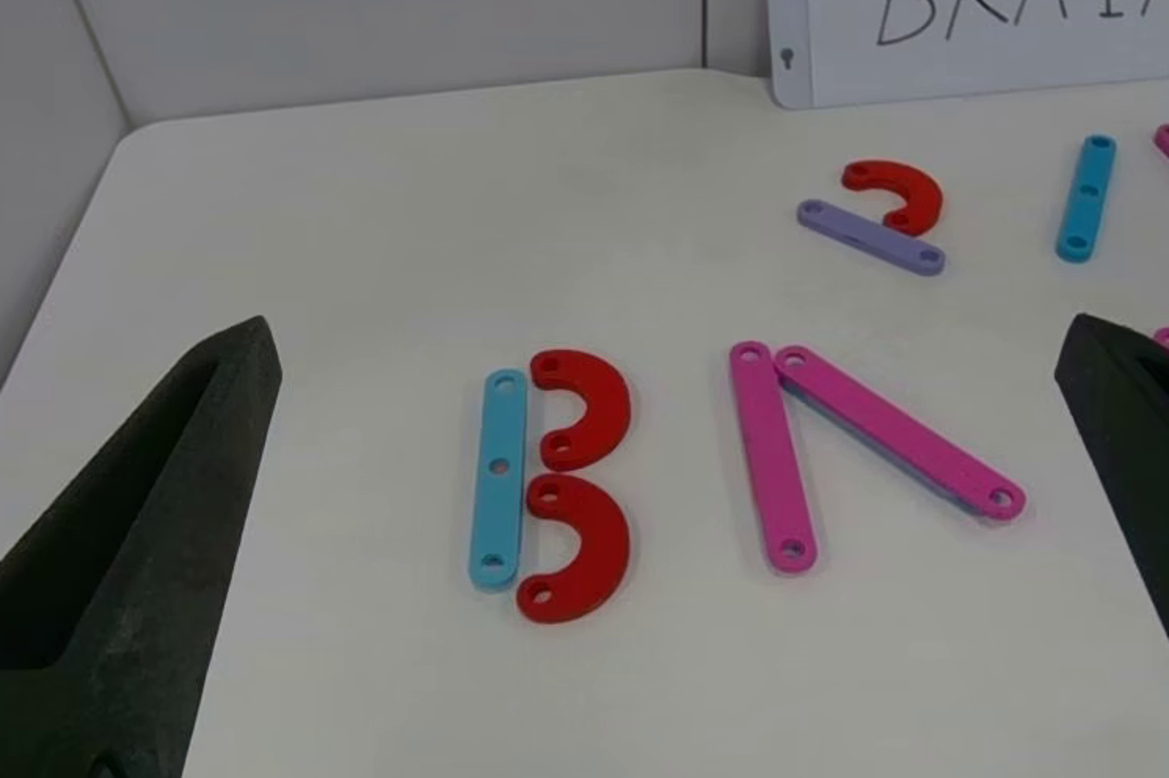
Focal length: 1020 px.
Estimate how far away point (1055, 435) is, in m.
0.436
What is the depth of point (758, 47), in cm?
67.2
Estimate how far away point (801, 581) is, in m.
0.399
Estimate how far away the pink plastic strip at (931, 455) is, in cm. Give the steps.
Actual span ≈ 12.7 cm
Endpoints: (777, 356), (1019, 513)
Span in the image = sqrt((1019 - 777)^2 + (513 - 356)^2) = 288 px
Distance from the camera = focal length * actual span / span in the image = 1020 * 12.7 / 288 = 45.0 cm
